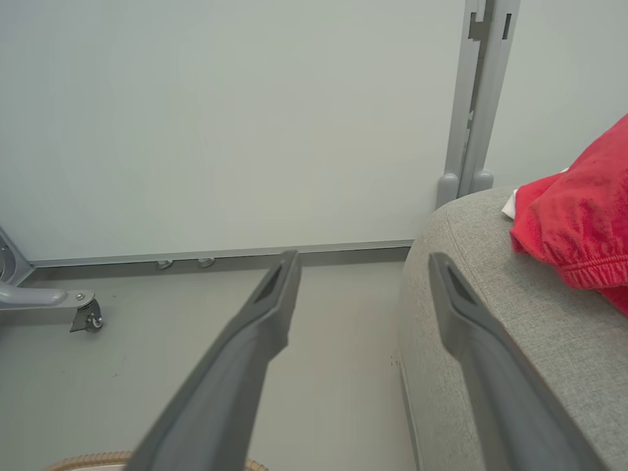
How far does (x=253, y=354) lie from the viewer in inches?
3.05

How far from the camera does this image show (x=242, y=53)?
517 mm

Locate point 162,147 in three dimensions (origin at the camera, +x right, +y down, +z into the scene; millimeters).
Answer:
(-274, -161, 615)

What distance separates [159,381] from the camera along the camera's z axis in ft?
1.947

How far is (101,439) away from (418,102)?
751 millimetres

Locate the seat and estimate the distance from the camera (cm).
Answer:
(555, 366), 18.0 cm

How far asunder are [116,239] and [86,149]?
20.6cm

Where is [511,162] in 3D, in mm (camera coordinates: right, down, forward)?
(384, -143, 584)

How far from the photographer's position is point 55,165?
64.7 cm

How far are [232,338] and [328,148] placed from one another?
21.70 inches

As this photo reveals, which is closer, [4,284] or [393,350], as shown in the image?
[393,350]

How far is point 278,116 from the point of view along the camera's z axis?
57.0 centimetres

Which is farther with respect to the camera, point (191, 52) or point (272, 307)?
point (191, 52)

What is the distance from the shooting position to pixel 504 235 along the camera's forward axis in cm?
27.4

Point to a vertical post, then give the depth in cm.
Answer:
(483, 98), 52.7 cm

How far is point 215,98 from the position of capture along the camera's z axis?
0.560 m

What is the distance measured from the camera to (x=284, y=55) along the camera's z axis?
51.4 centimetres

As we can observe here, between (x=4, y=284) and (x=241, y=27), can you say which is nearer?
(x=241, y=27)

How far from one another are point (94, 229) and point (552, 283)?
2.701 feet
